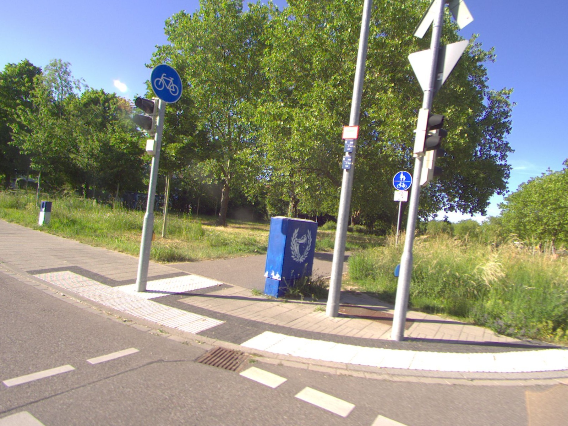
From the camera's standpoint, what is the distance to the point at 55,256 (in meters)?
7.92

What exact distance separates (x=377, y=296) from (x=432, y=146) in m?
3.76

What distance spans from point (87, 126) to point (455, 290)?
3280cm

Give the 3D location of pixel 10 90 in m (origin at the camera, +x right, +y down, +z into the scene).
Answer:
(-24.82, -10.70, 32.10)

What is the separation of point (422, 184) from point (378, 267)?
4181 millimetres

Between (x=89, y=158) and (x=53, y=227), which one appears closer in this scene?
(x=53, y=227)

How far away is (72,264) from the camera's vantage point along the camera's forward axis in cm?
736

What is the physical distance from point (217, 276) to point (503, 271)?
6390mm

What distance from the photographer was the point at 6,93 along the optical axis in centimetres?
3343

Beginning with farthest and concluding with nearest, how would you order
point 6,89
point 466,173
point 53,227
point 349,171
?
point 6,89
point 466,173
point 53,227
point 349,171

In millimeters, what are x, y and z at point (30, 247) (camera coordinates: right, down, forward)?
(-6160, 822, 8510)

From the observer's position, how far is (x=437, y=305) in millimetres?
6634

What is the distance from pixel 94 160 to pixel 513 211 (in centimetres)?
5398

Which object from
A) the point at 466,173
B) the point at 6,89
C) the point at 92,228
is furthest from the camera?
the point at 6,89

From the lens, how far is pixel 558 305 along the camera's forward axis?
5.61 meters

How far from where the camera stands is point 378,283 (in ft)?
26.8

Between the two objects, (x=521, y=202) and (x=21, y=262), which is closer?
(x=21, y=262)

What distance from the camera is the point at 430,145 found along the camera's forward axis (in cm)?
452

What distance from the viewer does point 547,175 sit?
1944 inches

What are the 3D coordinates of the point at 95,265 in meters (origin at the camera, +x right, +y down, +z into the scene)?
(-4.07, 1.09, 7.52)

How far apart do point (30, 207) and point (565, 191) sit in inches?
2155

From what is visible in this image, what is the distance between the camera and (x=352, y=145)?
18.1 feet

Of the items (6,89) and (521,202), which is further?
(521,202)
